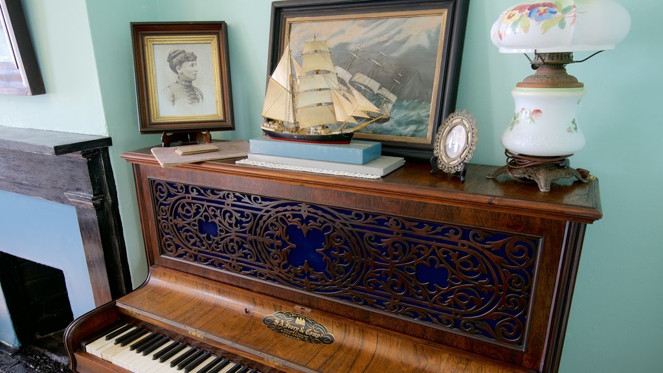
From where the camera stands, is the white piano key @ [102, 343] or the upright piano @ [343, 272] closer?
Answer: The upright piano.
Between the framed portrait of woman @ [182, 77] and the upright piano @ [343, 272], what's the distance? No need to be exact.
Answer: Roughly 0.66 m.
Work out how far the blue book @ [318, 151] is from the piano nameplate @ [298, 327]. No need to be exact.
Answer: Roughly 0.38 m.
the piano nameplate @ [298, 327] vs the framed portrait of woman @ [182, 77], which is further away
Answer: The framed portrait of woman.
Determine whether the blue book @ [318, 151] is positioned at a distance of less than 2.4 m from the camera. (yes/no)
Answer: Yes.
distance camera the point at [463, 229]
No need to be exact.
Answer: Roughly 0.87 m.
